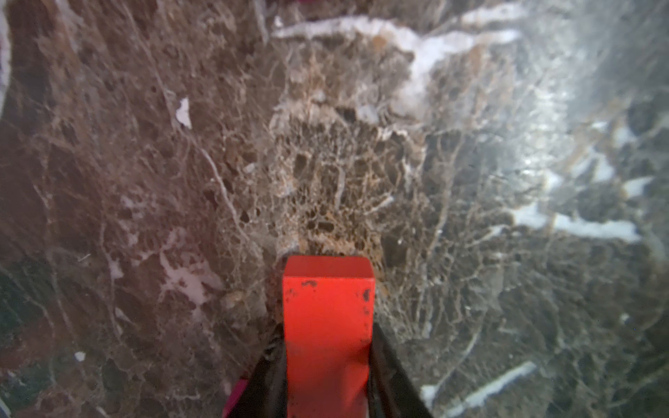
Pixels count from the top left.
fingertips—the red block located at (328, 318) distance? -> 2.2 centimeters.
